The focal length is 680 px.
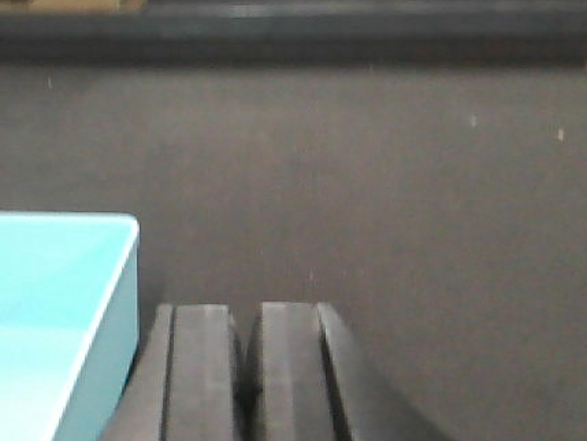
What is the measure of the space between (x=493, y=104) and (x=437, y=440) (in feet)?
2.649

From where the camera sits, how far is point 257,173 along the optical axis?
711mm

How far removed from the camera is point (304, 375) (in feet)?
0.312

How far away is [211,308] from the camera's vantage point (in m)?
0.109

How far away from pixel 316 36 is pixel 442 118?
222 millimetres

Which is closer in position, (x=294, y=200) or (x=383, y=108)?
(x=294, y=200)

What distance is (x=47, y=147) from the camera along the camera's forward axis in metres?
0.757

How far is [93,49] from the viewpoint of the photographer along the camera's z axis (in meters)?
0.940

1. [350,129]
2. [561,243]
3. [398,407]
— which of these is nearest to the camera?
[398,407]

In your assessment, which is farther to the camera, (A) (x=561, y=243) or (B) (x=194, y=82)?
(B) (x=194, y=82)

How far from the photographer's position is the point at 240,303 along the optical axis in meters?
0.547

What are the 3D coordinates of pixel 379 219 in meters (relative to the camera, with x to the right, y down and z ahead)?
(0.080, -0.001, 0.644)

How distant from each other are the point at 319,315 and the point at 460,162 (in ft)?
2.129

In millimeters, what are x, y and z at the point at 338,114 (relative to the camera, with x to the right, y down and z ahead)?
(55, -129, 821)

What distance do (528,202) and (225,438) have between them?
0.633m

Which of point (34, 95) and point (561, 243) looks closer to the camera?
point (561, 243)

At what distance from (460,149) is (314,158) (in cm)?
15.9

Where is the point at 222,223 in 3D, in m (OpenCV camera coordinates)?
(-0.067, 0.004, 0.637)

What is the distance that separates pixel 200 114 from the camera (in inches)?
32.42

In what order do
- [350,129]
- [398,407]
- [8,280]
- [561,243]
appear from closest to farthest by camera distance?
1. [398,407]
2. [8,280]
3. [561,243]
4. [350,129]

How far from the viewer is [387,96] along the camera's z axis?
33.99 inches

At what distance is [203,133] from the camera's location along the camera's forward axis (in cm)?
78.5

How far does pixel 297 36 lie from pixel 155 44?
0.202 m
